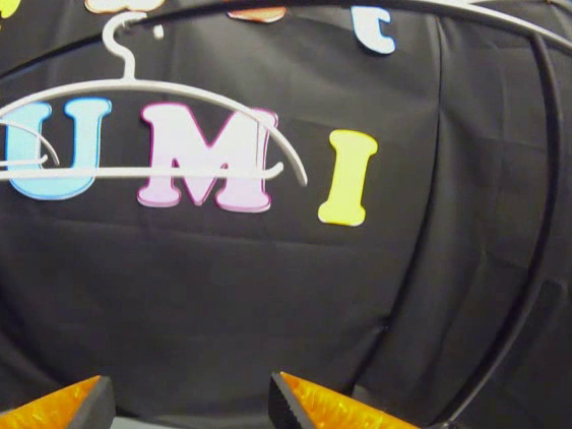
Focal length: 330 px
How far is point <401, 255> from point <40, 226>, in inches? About 43.7 inches apart.
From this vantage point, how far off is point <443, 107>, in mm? Close to 1007 millimeters.
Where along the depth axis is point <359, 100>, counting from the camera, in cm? Approximately 89.1 centimeters.
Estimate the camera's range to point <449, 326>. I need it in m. Looks like 0.937 meters.
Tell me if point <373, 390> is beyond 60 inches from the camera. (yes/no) No
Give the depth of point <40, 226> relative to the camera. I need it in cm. Maybe 66.1 centimeters.
